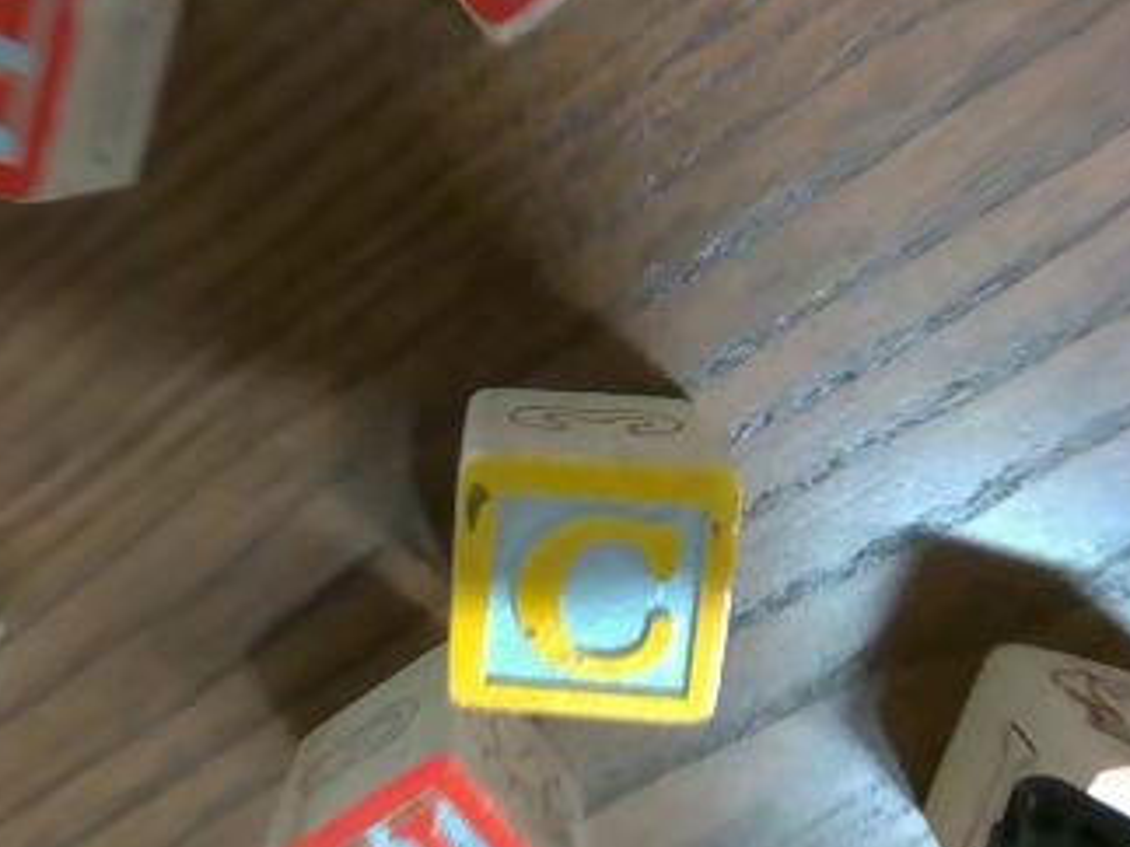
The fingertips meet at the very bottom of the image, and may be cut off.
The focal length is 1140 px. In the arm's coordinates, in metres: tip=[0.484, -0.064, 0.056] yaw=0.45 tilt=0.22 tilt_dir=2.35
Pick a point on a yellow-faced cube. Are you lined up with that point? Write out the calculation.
Yellow-faced cube: at (596, 540)
Going straight down, the gripper lands at: (441, 678)
Error right in the picture ≈ 0.016 m
Error up in the picture ≈ 0.017 m
Picture right, in the arm's axes = (cos(yaw), sin(yaw)) = (cos(0.45), sin(0.45)) = (0.900, 0.435)
Picture up, in the arm's axes = (-sin(yaw), cos(yaw)) = (-0.435, 0.900)
Move = error right × picture right + error up × picture up = 0.016 × (0.900, 0.435) + 0.017 × (-0.435, 0.900) = (0.007, 0.022) m
New position = tip + move = (0.484, -0.064) + (0.007, 0.022) = (0.491, -0.042) m
Length of the move = √(0.007² + 0.022²) = 0.023 m
Lined up (within 0.02 m)? 0.023 ≥ 0.02, so no
